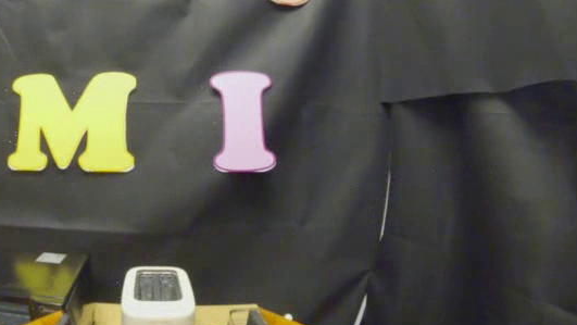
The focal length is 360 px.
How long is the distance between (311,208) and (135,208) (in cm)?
47.9

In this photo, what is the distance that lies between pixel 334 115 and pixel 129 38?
2.000 feet

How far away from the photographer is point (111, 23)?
2.599 ft

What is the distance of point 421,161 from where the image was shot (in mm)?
881

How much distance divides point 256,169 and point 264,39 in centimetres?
40.7

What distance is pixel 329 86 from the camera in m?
0.99

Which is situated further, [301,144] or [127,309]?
[301,144]

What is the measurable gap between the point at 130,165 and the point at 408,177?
740 mm

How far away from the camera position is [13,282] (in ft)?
1.23

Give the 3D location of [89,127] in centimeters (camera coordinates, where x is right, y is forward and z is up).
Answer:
(-49.3, 77.5, 10.7)

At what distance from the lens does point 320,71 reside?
0.98 meters

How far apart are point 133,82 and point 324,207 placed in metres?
0.64

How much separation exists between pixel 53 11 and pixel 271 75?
2.107 ft

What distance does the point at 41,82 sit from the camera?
0.72 metres

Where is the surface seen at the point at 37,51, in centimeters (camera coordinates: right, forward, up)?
(-63.3, 71.4, 36.1)

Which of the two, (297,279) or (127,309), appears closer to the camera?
(127,309)

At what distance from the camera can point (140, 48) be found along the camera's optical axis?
2.706 ft

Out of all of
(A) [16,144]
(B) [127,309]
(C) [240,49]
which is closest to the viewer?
(B) [127,309]

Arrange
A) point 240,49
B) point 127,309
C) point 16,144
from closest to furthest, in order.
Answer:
point 127,309
point 16,144
point 240,49

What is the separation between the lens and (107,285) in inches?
30.97

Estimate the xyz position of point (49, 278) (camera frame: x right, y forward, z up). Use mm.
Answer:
(-357, 421, -211)

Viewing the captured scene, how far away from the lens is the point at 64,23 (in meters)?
0.74

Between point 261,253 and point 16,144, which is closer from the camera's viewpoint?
point 16,144
